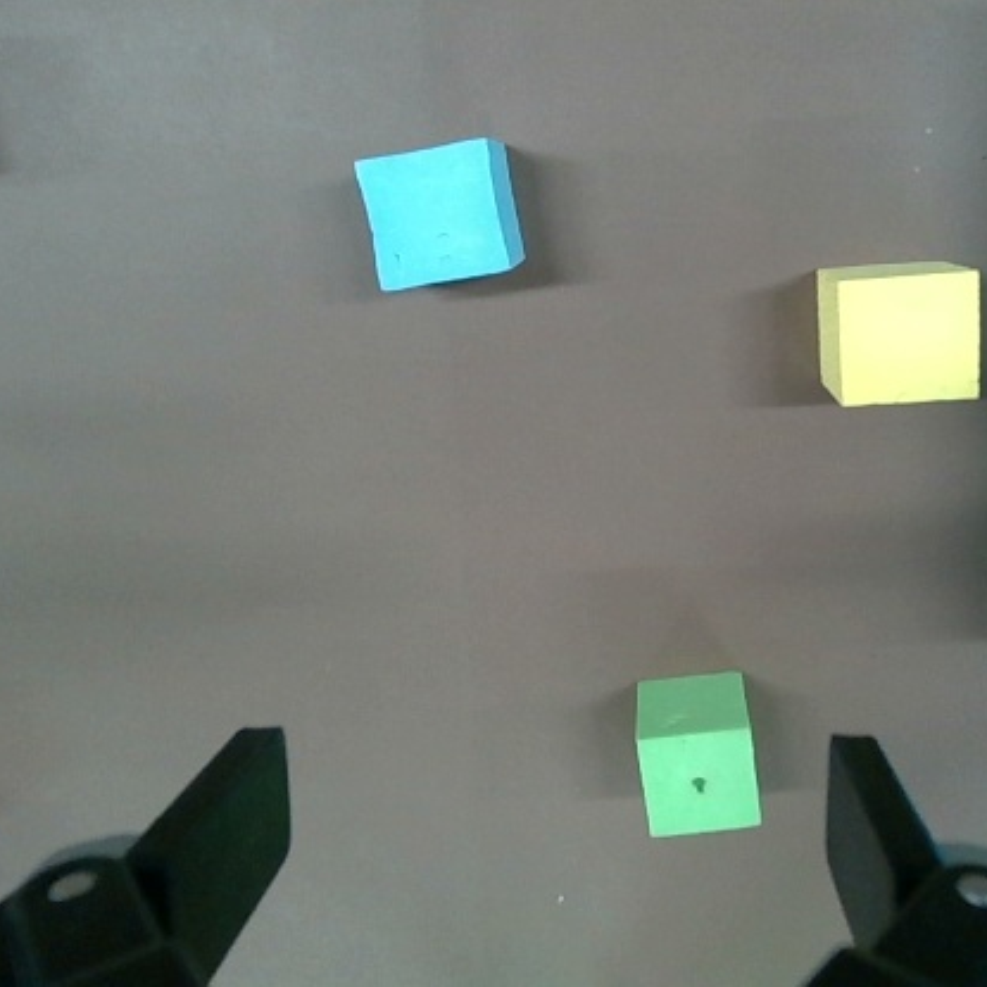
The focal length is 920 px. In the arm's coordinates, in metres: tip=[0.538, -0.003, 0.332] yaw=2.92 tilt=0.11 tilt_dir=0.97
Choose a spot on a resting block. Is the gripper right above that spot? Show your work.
Resting block: pixel (443, 219)
Spot straight below the gripper: (625, 393)
Error right in the picture ≈ -0.080 m
Error up in the picture ≈ 0.093 m
Picture right, in the arm's axes = (cos(yaw), sin(yaw)) = (cos(2.92), sin(2.92)) = (-0.976, 0.220)
Picture up, in the arm's axes = (-sin(yaw), cos(yaw)) = (-0.220, -0.976)
Move = error right × picture right + error up × picture up = -0.080 × (-0.976, 0.220) + 0.093 × (-0.220, -0.976) = (0.058, -0.108) m
New position = tip + move = (0.538, -0.003) + (0.058, -0.108) = (0.596, -0.111) m
Length of the move = √(0.058² + (-0.108)²) = 0.123 m
Lined up (within 0.02 m)? 0.123 ≥ 0.02, so no
